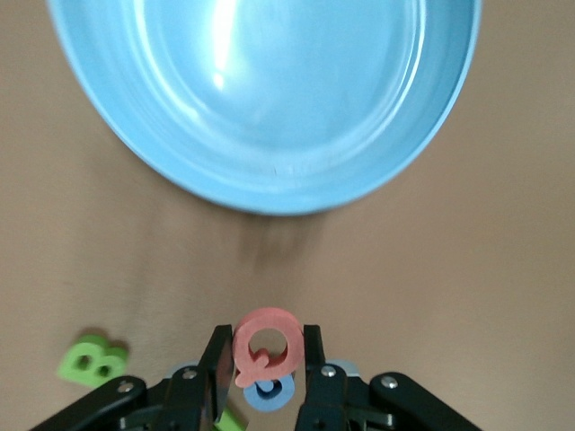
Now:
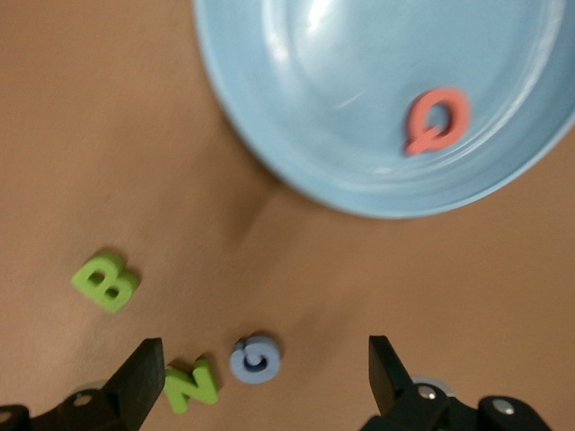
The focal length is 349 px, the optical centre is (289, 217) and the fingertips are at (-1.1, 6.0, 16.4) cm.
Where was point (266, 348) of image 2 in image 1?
[274, 371]
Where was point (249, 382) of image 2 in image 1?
[272, 409]
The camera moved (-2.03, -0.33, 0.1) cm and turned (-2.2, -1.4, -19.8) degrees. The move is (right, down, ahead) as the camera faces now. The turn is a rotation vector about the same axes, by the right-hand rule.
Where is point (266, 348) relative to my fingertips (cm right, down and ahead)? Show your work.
Match in image 1: (274, 371)
Lens distortion: small
Corrected for the turn = (274, 371) rotated by (2.2, 1.4, 19.8) degrees = (234, 343)
Disparity in x = 234 - 266 = -32 px
Pixels from centre = 234 - 289 = -55 px
Depth = (focal length * move right - pixels from centre * move ahead) / disparity = (349 * (-2.03) - (-55) * 0.1) / (-32) = (-708.47 - (-5.5)) / (-32) = -702.97 / (-32) = 22.0 cm
Right of the camera = (x - centre x) * depth / focal length = (266 - 289) * 22.0 / 349 = -1.4 cm
Down from the camera = (y - centre y) * depth / focal length = (348 - 217) * 22.0 / 349 = 8.3 cm
Offset = (right, down, depth) - fingertips = (-1.4, 8.3, 22.0) - (-1.1, 6.0, 16.4) = (-0.3, 2.3, 5.6) cm
Would the fingertips close on that exact spot? no
